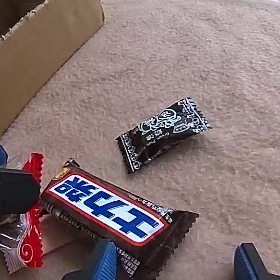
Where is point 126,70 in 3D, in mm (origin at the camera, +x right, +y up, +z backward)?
(-10, 51, -212)

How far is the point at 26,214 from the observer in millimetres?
136

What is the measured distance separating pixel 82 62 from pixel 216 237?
0.176 meters

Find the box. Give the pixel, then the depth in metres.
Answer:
(36, 62), 0.217 metres

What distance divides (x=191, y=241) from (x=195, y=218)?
1.2cm

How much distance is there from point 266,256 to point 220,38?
0.158 m

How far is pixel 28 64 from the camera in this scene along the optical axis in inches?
8.31

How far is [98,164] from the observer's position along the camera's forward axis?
169mm

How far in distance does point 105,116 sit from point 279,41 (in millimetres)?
135

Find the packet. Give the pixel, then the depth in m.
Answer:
(17, 239), 0.131 m

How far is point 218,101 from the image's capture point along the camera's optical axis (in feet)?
0.563

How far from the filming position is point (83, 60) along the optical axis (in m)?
0.238

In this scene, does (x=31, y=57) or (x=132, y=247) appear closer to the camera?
(x=132, y=247)

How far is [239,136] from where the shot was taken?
0.153 m

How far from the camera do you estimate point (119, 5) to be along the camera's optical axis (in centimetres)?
28.1

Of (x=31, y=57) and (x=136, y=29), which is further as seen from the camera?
(x=136, y=29)

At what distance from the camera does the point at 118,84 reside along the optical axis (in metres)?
0.206

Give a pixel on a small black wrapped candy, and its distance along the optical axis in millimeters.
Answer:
(166, 139), 155 millimeters

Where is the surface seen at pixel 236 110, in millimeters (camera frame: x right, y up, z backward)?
(55, 18, -164)

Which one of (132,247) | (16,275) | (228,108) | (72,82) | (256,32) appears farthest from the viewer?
(72,82)
